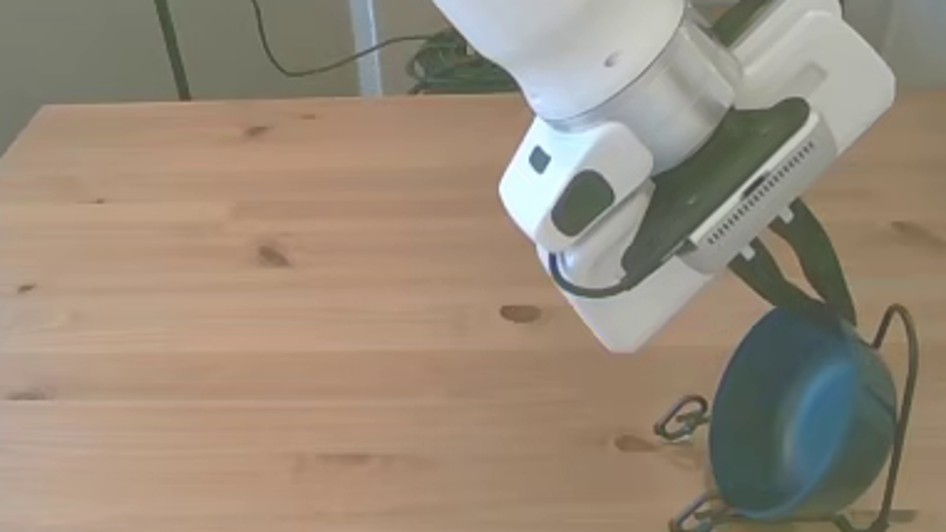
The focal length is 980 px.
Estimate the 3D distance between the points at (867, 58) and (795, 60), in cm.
3.9
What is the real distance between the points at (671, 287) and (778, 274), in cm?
6.5
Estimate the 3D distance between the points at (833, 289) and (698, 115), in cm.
15.9
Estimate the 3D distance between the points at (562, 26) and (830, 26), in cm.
14.6
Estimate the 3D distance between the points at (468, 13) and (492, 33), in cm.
1.4
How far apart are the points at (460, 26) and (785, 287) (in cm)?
23.2
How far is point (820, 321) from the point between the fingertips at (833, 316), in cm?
2.0
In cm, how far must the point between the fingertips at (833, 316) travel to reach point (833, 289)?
2.8
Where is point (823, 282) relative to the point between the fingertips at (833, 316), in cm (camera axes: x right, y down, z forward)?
-1.4, -2.2, -2.4
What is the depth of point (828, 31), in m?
0.469
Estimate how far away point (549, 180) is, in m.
0.458
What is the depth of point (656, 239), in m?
0.484
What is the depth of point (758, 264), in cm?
51.3
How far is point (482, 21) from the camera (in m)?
0.416
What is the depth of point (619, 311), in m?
0.492
